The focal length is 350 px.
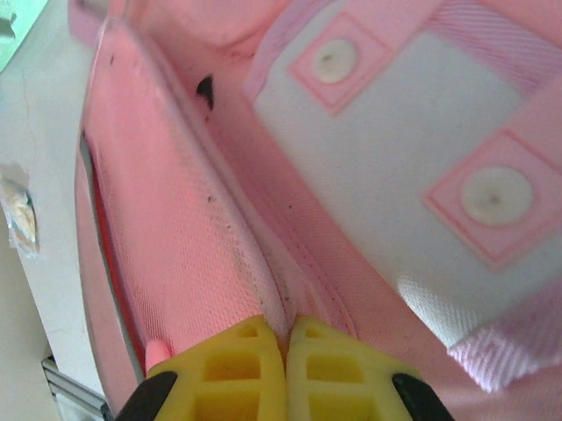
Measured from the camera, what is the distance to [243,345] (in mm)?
74

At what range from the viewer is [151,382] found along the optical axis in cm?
6.0

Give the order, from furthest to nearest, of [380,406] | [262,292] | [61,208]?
[61,208] > [262,292] > [380,406]

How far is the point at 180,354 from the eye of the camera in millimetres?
70

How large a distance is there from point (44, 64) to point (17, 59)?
60mm

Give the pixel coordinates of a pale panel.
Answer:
(378,149)

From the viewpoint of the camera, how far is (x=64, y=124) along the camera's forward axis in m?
0.384

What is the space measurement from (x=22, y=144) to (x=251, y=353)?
20.66 inches

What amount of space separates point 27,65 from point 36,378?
1.951 ft

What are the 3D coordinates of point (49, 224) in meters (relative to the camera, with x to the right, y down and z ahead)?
(-0.321, 0.019, 0.478)

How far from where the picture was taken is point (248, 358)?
7.2 centimetres

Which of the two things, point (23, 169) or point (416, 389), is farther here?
point (23, 169)

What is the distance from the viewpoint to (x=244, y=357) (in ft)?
0.235

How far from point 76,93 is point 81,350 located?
41.1 centimetres

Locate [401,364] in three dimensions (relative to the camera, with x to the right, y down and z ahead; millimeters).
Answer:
(24, 30, 66)

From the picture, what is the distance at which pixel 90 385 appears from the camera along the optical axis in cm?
56.7

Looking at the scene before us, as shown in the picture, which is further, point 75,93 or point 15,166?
point 15,166

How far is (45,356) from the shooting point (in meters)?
0.673
